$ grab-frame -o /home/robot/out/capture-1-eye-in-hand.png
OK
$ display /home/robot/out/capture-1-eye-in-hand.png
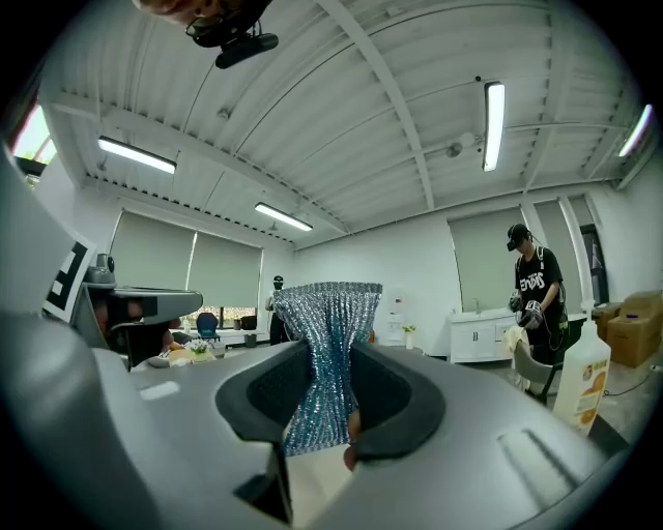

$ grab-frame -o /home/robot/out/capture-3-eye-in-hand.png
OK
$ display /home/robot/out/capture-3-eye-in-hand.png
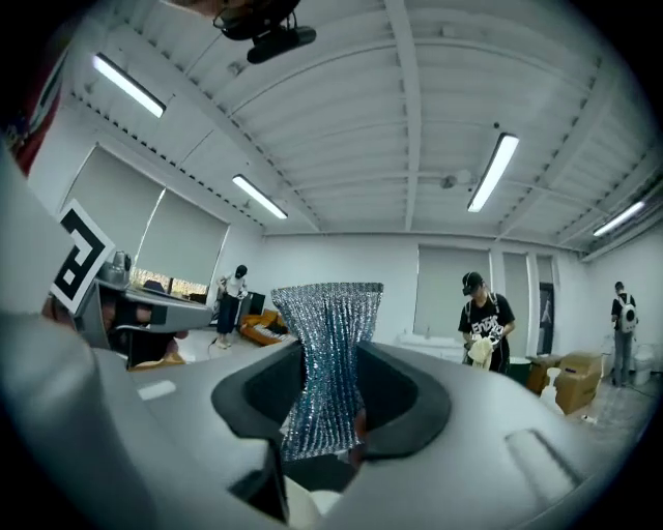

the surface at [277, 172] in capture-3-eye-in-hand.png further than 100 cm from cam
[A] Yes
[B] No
[A]
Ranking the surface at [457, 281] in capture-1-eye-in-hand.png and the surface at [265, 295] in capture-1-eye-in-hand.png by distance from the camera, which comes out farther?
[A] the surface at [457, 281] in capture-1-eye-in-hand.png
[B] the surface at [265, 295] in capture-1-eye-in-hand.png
[B]
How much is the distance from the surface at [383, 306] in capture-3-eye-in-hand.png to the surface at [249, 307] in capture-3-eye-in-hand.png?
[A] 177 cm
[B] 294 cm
[B]
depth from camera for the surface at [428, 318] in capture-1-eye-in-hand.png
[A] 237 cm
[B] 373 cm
[A]
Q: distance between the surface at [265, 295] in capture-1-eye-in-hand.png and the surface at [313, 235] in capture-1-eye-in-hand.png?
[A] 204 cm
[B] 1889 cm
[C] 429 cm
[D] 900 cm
[A]
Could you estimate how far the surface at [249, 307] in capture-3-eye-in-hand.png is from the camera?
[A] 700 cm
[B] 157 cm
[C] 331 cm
[C]
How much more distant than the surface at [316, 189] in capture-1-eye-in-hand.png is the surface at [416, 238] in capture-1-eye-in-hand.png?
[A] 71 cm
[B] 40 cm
[B]
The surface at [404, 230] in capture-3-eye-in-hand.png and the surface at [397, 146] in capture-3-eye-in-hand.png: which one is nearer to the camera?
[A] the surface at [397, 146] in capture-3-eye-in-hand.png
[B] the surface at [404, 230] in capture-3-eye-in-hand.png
[A]
